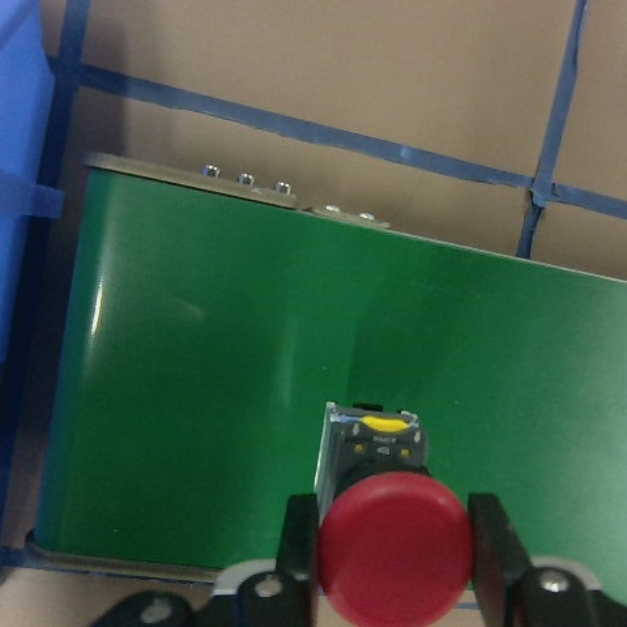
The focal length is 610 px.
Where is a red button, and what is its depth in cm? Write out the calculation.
Location: (395, 541)
Opposite edges: (319, 549), (472, 549)
Size in pixels = 472 - 319 = 153 px
Actual size ≈ 3.5 cm
Depth = focal length * actual size / size in pixels = 610 * 3.5 / 153 = 14.0 cm
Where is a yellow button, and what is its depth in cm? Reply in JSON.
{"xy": [385, 425], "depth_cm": 17.4}
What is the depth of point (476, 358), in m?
0.26
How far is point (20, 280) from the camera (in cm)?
27.9
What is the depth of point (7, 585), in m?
0.30
